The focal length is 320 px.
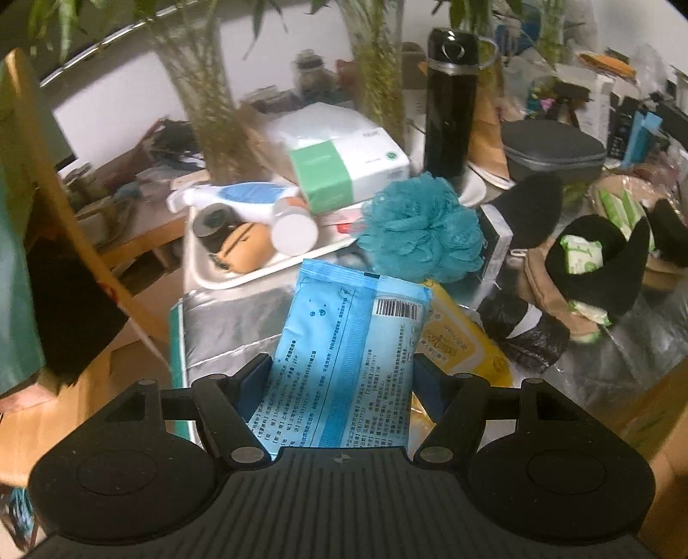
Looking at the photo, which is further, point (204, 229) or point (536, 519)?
point (204, 229)

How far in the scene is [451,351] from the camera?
257mm

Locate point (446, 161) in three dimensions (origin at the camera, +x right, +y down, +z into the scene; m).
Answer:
(0.142, -0.170, 0.396)

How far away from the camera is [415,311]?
16.7 cm

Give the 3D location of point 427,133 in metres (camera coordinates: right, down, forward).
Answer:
(0.115, -0.205, 0.383)

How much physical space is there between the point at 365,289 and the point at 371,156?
0.248 m

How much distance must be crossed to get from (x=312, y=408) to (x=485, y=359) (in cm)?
18.3

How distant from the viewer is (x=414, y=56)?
0.638 meters

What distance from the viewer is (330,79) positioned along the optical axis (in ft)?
2.293

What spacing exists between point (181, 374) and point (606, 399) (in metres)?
0.465

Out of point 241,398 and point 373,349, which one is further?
point 373,349

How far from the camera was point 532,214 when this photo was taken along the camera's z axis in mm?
292

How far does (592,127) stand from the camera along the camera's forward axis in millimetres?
447

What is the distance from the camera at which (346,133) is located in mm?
409

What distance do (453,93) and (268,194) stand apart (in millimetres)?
274

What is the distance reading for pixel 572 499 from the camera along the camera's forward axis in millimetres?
38

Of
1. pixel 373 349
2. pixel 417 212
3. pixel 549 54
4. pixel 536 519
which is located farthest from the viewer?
pixel 549 54

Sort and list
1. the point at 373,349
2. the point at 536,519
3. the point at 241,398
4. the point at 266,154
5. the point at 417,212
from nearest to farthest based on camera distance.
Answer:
1. the point at 536,519
2. the point at 241,398
3. the point at 373,349
4. the point at 417,212
5. the point at 266,154

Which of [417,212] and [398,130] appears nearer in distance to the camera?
[417,212]

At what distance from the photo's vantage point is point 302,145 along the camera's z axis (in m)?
0.414

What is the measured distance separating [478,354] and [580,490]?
227 millimetres

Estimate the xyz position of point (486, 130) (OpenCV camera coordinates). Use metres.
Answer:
(0.217, -0.235, 0.405)

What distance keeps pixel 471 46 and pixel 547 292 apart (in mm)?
291
